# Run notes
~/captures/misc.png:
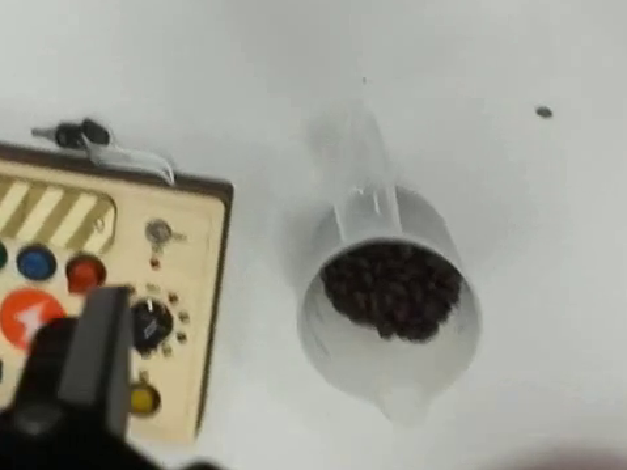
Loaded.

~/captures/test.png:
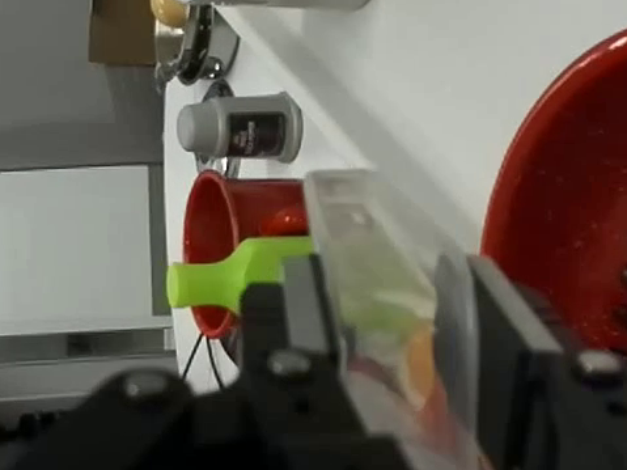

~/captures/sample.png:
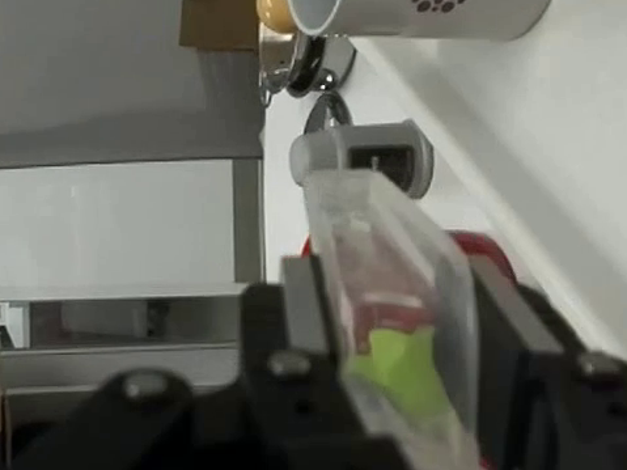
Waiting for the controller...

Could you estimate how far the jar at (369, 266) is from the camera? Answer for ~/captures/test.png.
About 16.8 cm
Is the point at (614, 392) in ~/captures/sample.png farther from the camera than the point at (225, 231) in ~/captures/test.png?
No
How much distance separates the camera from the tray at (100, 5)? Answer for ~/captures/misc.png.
About 49.0 cm
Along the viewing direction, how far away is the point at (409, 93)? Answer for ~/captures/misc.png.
About 49.7 cm
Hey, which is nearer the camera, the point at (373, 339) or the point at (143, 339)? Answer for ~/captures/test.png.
The point at (373, 339)
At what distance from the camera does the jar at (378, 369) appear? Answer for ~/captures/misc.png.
About 50.0 cm
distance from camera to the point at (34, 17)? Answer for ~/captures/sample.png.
About 101.2 cm
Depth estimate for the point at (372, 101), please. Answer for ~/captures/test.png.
About 51.8 cm
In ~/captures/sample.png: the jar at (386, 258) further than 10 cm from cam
Yes
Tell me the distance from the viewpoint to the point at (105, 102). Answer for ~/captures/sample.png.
About 99.9 cm
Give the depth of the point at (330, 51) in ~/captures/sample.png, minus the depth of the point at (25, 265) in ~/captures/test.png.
-176.2 cm
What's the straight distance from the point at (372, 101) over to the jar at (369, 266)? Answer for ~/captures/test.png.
About 36.0 cm
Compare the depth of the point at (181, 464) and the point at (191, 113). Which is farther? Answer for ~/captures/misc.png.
The point at (181, 464)
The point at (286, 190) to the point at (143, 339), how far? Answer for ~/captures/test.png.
About 216.4 cm
